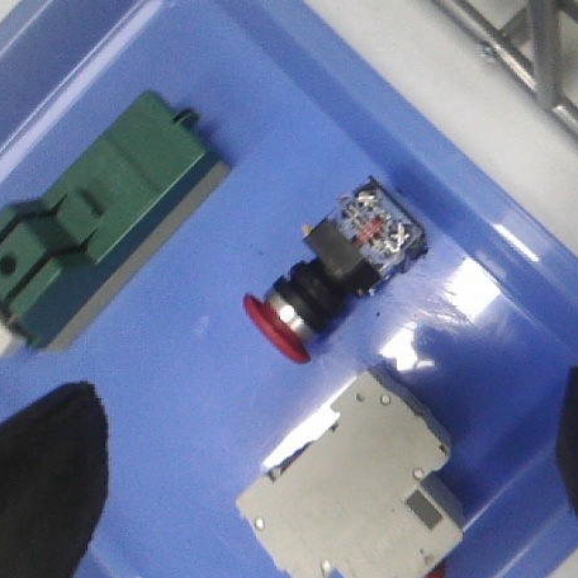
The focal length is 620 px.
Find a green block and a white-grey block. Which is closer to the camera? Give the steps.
Green block: pixel (90, 233), depth ≈ 27.3 cm
White-grey block: pixel (353, 501), depth ≈ 23.4 cm
Compare the depths: 23.4 < 27.3
Answer: white-grey block
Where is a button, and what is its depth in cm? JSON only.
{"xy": [332, 273], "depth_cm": 25.2}
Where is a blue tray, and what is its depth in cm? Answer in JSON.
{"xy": [524, 317], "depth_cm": 26.1}
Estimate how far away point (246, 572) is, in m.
0.28
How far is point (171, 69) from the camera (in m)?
0.31
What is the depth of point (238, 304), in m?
0.29
